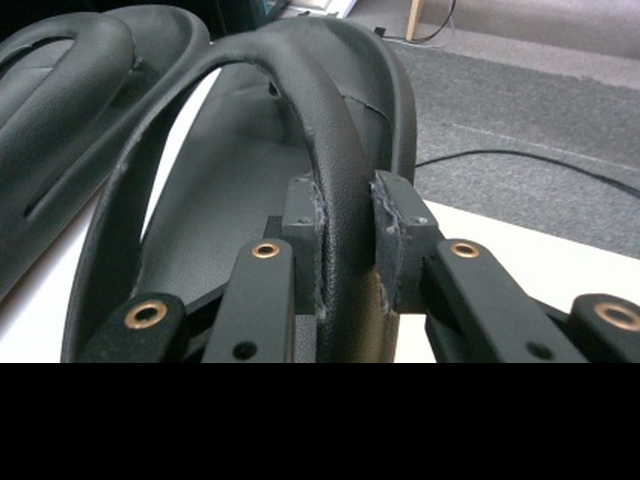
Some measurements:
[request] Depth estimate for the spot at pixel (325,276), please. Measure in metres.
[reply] 0.084
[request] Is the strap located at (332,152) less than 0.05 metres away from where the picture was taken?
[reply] nope
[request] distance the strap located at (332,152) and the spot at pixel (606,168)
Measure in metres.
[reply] 1.363
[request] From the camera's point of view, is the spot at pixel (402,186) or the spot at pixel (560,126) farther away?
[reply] spot at pixel (560,126)
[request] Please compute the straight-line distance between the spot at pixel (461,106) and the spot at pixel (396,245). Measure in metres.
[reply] 1.315
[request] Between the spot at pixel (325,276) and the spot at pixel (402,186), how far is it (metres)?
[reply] 0.032
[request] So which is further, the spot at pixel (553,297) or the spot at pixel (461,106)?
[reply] spot at pixel (461,106)
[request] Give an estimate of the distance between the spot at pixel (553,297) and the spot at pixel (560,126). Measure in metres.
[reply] 1.143
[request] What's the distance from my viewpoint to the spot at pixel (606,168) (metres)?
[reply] 1.076
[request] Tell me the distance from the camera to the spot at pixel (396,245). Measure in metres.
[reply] 0.077
